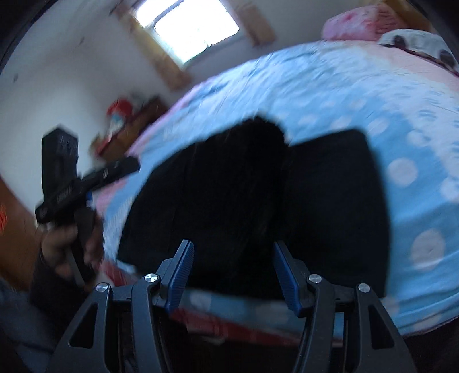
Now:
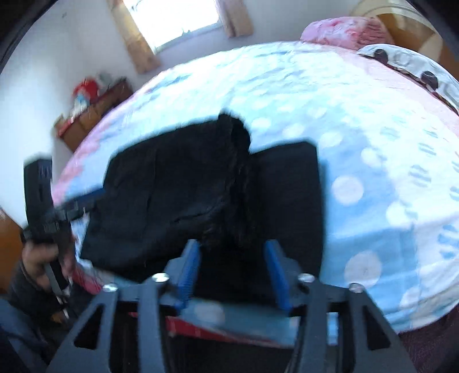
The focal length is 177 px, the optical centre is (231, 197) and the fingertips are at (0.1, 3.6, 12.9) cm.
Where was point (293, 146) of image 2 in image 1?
[345, 135]
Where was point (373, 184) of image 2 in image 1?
[424, 164]
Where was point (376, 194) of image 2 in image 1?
[429, 173]
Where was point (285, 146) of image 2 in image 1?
[337, 135]
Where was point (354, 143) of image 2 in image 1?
[399, 128]
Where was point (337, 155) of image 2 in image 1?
[387, 140]
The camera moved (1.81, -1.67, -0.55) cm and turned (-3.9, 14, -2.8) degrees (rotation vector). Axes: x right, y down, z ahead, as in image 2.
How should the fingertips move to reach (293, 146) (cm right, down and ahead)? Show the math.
Same point in image 1: (345, 135)
Lens distortion: too large to triangulate
Estimated depth: about 18.1 cm
Right of the camera: about 6.9 cm
Down from the camera: about -5.7 cm
Offset = (right, down, depth) - fingertips = (6.9, -5.7, 18.1) - (0.1, 3.6, 12.9) = (6.8, -9.3, 5.2) cm
Is that point where the fingertips would close? no
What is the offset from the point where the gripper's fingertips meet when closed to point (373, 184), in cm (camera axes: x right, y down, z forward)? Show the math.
Same point in image 1: (424, 164)
Lens distortion: too large to triangulate
Estimated depth: about 12.4 cm
Right of the camera: about 13.2 cm
Down from the camera: about -1.2 cm
Offset = (right, down, depth) - fingertips = (13.2, -1.2, 12.4) - (0.1, 3.6, 12.9) = (13.1, -4.8, -0.5) cm
Is that point where the fingertips would close? no
